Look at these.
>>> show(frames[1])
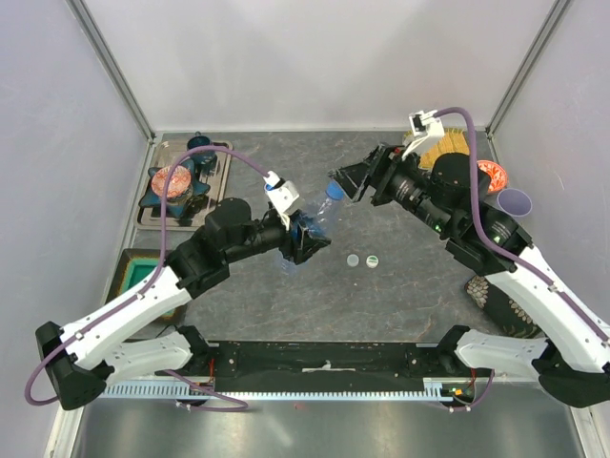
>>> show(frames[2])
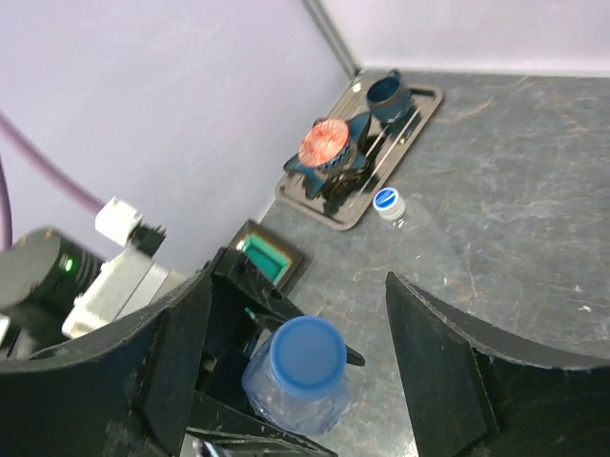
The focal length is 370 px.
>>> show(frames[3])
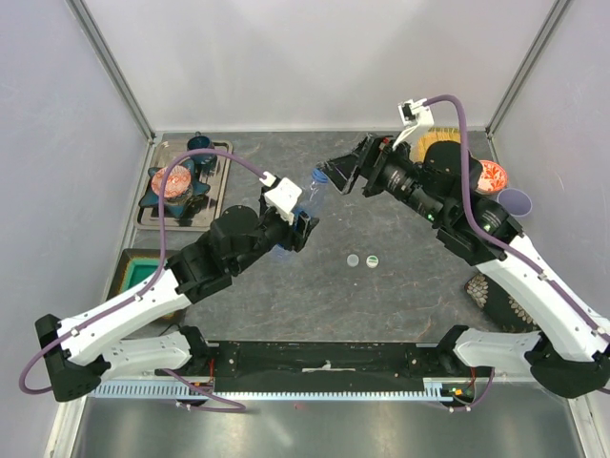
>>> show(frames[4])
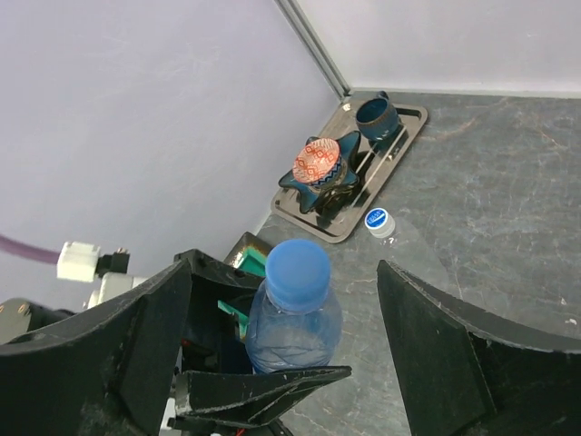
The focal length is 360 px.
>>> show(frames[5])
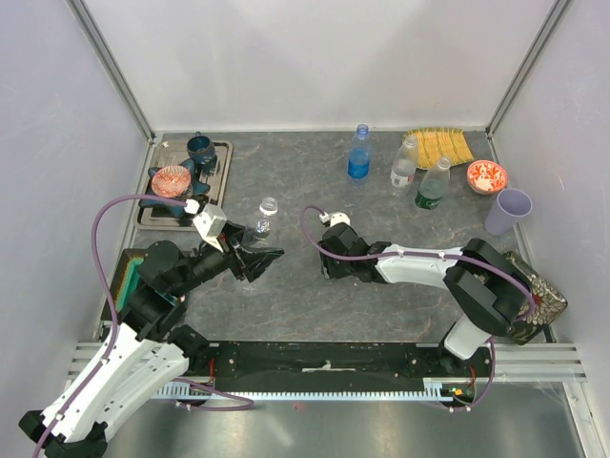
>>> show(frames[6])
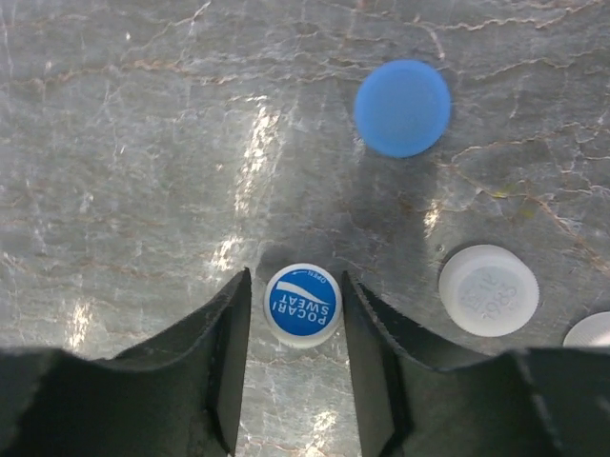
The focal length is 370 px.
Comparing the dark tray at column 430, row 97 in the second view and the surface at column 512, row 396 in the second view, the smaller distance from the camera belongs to the surface at column 512, row 396 in the second view.
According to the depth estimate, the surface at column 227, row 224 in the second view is 34.5in from the camera.
